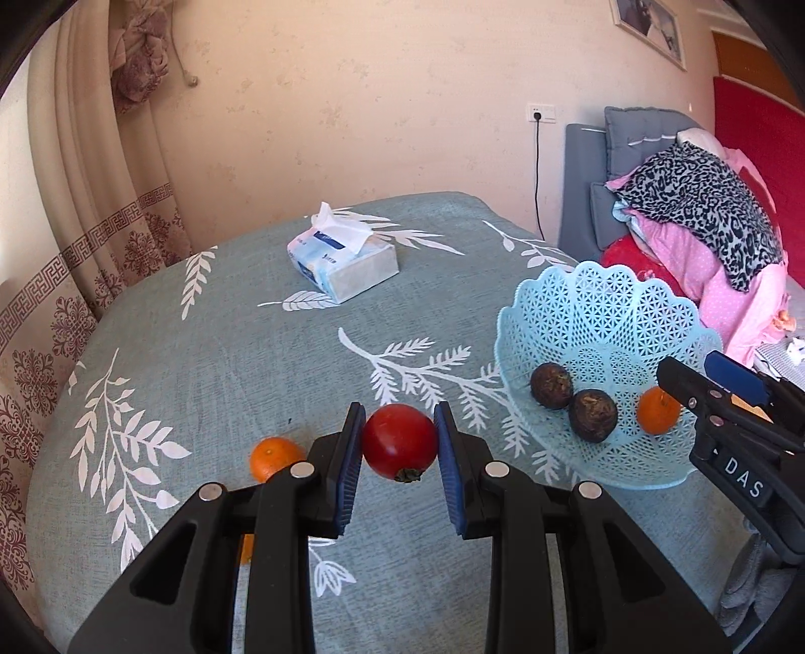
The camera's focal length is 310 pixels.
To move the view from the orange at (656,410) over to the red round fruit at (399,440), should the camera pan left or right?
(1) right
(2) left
(2)
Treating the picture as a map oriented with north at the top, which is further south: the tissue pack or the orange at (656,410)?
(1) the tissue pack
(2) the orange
(2)
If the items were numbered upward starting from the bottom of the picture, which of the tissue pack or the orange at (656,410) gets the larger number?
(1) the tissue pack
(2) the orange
(1)
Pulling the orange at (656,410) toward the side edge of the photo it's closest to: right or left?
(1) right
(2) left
(1)
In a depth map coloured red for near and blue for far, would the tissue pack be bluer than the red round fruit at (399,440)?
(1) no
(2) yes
(2)
